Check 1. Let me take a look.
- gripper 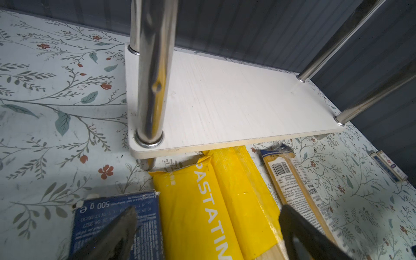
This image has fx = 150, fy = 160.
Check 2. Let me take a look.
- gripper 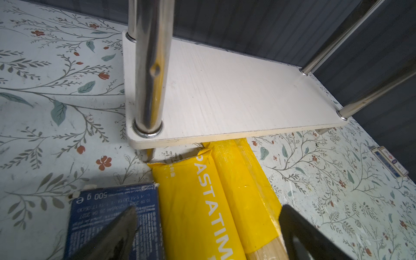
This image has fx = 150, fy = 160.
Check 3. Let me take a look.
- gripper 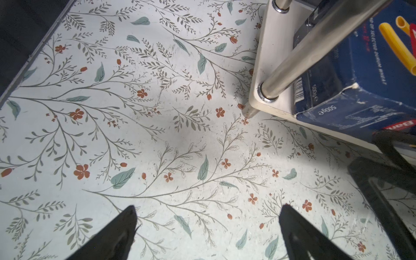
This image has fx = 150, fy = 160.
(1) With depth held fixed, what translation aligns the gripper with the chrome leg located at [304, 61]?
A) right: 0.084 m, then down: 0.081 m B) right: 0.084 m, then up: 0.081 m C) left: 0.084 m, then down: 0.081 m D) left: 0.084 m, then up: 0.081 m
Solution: B
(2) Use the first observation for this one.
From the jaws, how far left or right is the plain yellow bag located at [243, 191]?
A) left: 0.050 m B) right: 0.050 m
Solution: B
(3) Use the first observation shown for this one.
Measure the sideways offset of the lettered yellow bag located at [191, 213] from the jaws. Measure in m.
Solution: Left: 0.019 m
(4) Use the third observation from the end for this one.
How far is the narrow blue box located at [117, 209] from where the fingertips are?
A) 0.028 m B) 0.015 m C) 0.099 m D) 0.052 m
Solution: C
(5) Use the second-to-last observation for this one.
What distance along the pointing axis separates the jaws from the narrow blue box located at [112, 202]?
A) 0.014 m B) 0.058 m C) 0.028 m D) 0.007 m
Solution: C
